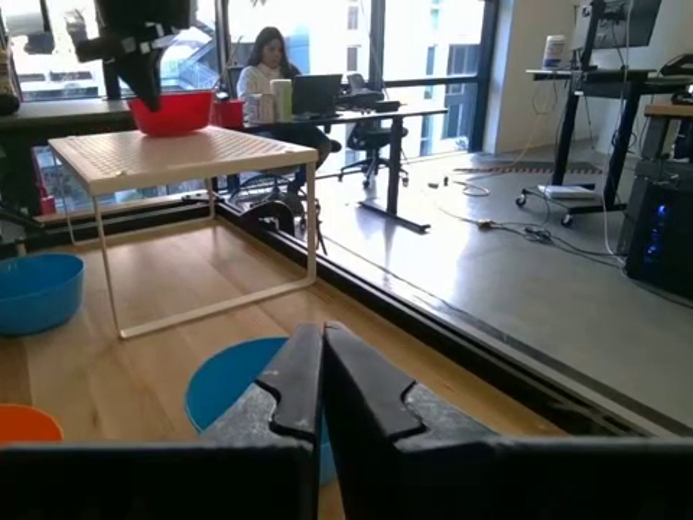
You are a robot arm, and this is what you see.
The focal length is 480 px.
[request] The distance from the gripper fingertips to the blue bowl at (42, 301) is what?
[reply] 0.410 m
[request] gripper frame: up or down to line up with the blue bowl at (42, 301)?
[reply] down
